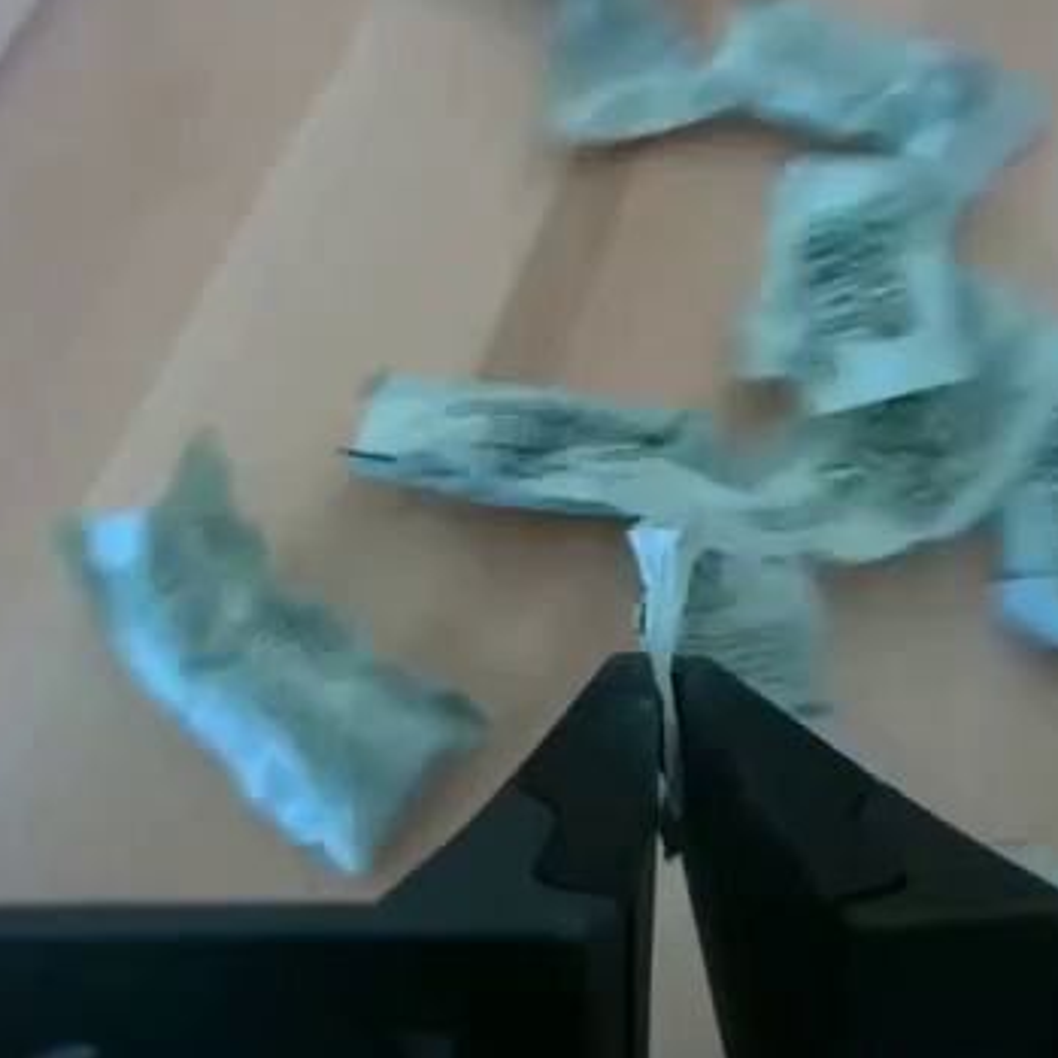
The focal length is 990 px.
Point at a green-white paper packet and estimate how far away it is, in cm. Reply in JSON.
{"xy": [853, 316], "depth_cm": 14.7}
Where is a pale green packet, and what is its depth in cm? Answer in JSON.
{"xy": [328, 732], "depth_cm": 11.9}
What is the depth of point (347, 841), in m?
0.119
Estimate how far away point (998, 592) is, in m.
0.142
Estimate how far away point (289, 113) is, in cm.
16.1
